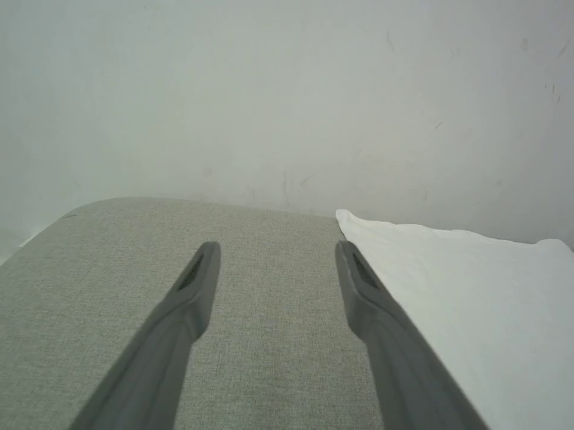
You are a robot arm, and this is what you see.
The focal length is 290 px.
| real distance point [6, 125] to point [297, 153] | 49 cm. |
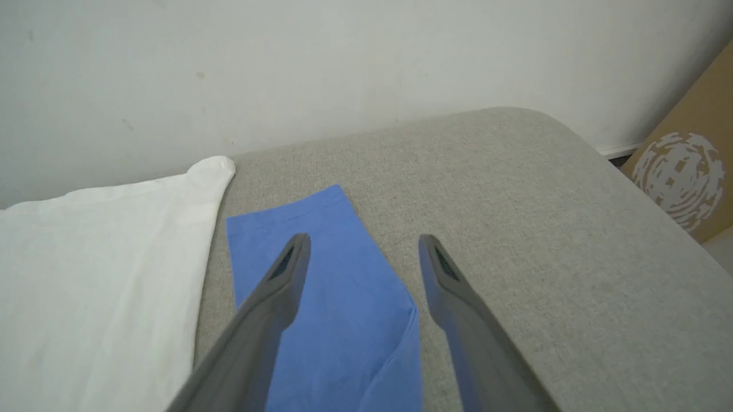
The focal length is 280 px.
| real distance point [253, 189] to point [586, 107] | 65 cm. |
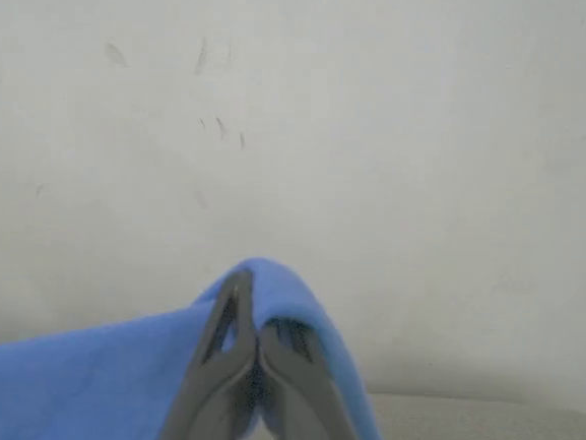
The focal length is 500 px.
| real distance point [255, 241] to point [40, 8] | 25 cm. |
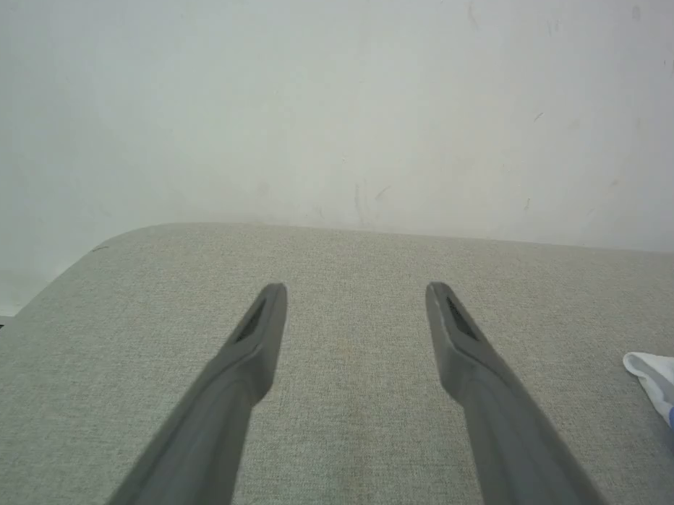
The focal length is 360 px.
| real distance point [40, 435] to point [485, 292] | 31 cm. |
